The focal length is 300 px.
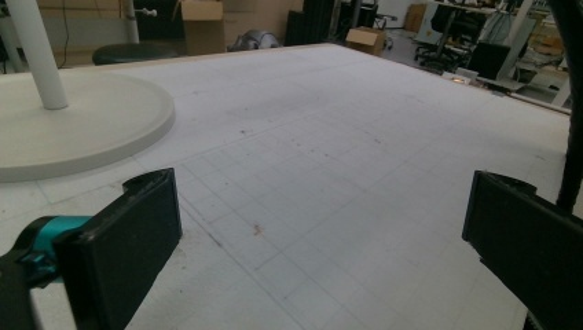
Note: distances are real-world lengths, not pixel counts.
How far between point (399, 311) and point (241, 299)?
8.6 cm

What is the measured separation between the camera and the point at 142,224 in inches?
2.72

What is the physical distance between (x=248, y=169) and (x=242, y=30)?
9.569ft

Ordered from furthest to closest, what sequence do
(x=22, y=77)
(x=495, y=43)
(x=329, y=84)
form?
(x=495, y=43) > (x=329, y=84) > (x=22, y=77)

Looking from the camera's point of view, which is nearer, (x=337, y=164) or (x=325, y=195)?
(x=325, y=195)

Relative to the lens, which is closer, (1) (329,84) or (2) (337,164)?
(2) (337,164)

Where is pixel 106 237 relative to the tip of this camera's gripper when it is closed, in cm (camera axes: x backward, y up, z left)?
(5.6, -0.7, 4.6)

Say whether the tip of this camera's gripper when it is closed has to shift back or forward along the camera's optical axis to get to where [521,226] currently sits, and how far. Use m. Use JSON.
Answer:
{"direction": "back", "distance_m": 0.042}

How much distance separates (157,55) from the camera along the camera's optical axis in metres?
1.172

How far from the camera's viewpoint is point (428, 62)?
137.40 inches

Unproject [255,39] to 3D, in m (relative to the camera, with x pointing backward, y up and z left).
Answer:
(-2.618, 1.108, 0.322)

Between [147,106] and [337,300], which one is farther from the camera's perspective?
[147,106]

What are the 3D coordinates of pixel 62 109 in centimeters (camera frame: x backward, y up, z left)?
(-28.2, 5.3, 21.9)

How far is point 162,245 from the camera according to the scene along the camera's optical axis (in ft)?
0.257

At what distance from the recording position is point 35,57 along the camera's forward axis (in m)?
0.254

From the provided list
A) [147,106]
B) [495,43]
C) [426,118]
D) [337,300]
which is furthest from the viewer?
[495,43]

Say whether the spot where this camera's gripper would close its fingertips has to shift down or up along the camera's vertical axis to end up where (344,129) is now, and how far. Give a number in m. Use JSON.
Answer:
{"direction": "up", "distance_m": 0.050}

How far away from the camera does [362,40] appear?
2.835m

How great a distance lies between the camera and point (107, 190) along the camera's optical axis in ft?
0.701

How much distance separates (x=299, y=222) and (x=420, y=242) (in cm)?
8.7

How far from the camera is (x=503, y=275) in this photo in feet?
0.256

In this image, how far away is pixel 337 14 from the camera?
331.4cm

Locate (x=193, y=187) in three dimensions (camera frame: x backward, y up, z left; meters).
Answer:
(-0.230, -0.017, 0.076)

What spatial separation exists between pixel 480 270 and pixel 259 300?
0.147 m

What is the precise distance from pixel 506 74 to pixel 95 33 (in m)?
3.659

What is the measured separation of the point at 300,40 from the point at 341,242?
3.320 meters

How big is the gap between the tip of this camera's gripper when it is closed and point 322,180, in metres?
0.150
